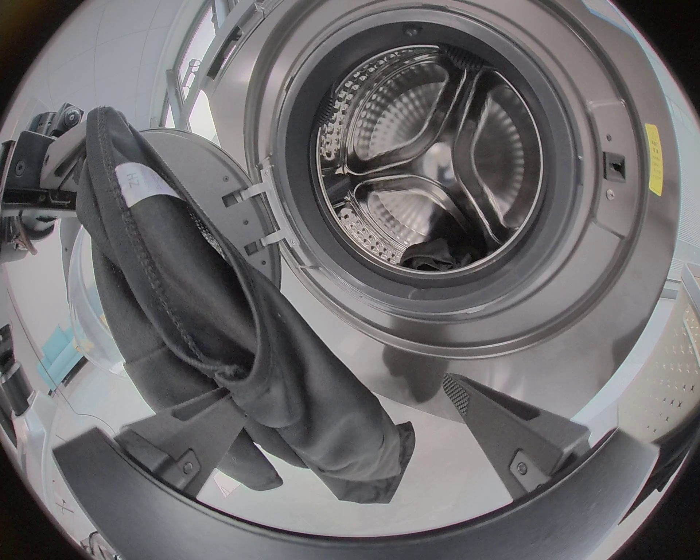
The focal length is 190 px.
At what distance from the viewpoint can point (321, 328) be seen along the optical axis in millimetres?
393

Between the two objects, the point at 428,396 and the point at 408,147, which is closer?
the point at 428,396

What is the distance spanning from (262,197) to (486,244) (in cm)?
46.5

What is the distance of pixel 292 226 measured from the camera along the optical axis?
0.276m

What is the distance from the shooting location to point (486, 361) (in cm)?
19.6

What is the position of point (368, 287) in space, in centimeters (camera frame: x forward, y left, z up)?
(26.6, -2.4, -1.2)

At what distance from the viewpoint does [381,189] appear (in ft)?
1.524

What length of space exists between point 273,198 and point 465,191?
1.241ft

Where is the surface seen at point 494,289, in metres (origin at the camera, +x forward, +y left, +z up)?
(0.157, -0.139, -0.010)

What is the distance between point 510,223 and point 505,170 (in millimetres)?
114

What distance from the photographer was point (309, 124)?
0.203 meters

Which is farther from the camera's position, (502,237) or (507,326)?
(502,237)

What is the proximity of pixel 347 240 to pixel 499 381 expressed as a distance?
1.037 ft

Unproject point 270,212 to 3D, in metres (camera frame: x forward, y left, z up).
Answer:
(0.272, 0.125, 0.103)

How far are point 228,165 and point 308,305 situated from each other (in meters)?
0.279

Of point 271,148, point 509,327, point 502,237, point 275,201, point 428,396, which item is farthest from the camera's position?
point 502,237

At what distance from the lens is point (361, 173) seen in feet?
1.532

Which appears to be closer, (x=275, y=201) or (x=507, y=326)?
(x=507, y=326)

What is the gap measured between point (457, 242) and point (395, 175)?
0.222m

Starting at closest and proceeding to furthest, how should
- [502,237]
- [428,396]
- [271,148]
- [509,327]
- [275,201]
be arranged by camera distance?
[509,327] < [271,148] < [275,201] < [428,396] < [502,237]

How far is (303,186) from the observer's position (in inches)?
9.92

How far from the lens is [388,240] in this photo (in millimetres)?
523

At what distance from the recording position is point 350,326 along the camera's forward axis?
1.068ft
